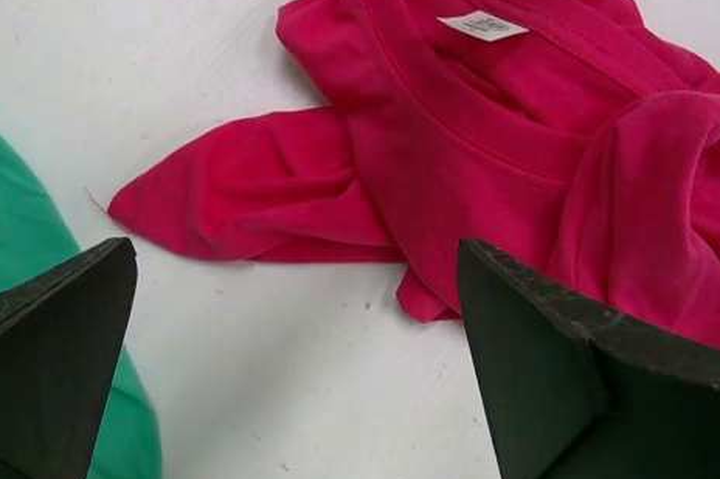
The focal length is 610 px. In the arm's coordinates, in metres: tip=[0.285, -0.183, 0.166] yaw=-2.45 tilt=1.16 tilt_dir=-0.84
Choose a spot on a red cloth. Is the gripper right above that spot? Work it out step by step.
Red cloth: pixel (578, 141)
Spot straight below the gripper: (339, 302)
Offset right in the picture: about 0.099 m
Offset up in the picture: about 0.053 m
Picture right, in the arm's axes = (cos(yaw), sin(yaw)) = (cos(-2.45), sin(-2.45)) = (-0.770, -0.638)
Picture up, in the arm's axes = (-sin(yaw), cos(yaw)) = (0.638, -0.770)
Move = offset right * picture right + offset up * picture up = 0.099 * (-0.770, -0.638) + 0.053 * (0.638, -0.770) = (-0.042, -0.104) m
Goal = tip + move = (0.285, -0.183) + (-0.042, -0.104) = (0.243, -0.287) m
Distance to move = sqrt((-0.042)^2 + (-0.104)^2) = 0.112 m
Lined up (within 0.02 m)? 0.112 >= 0.02, so no
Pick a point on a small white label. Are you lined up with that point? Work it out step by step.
Small white label: pixel (481, 25)
Spot straight below the gripper: (339, 302)
Offset right in the picture: about 0.066 m
Offset up in the picture: about 0.101 m
Picture right, in the arm's axes = (cos(yaw), sin(yaw)) = (cos(-2.45), sin(-2.45)) = (-0.770, -0.638)
Picture up, in the arm's axes = (-sin(yaw), cos(yaw)) = (0.638, -0.770)
Move = offset right * picture right + offset up * picture up = 0.066 * (-0.770, -0.638) + 0.101 * (0.638, -0.770) = (0.014, -0.120) m
Goal = tip + move = (0.285, -0.183) + (0.014, -0.120) = (0.299, -0.303) m
Distance to move = sqrt(0.014^2 + (-0.120)^2) = 0.121 m
Lined up (within 0.02 m)? 0.121 >= 0.02, so no
